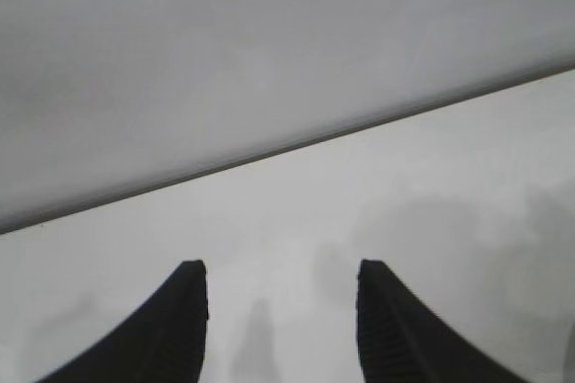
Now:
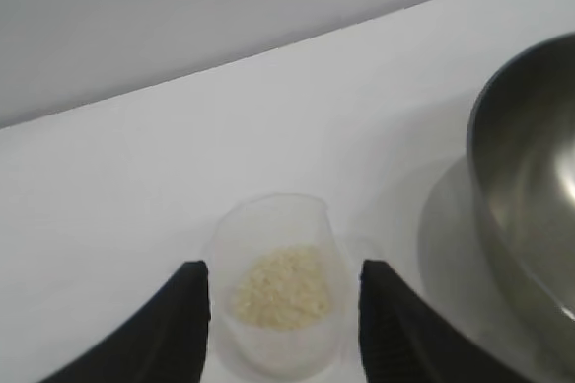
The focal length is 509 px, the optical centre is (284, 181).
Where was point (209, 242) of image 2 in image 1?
out of view
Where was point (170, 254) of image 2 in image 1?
out of view
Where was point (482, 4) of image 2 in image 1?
[532, 121]
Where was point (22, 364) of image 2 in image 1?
out of view
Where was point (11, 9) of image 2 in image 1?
out of view
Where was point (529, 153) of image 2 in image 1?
out of view
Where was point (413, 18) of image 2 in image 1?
[442, 133]
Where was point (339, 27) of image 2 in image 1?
[338, 128]
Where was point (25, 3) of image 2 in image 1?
out of view
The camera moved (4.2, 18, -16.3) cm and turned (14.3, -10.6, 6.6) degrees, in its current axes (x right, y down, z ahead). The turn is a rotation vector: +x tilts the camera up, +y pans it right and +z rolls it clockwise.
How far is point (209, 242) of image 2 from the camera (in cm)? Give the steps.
Same point in image 1: out of view, so can't triangulate
Depth by eye ≈ 32.7 cm
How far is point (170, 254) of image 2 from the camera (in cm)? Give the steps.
Same point in image 1: out of view, so can't triangulate
Depth by eye ≈ 32.3 cm
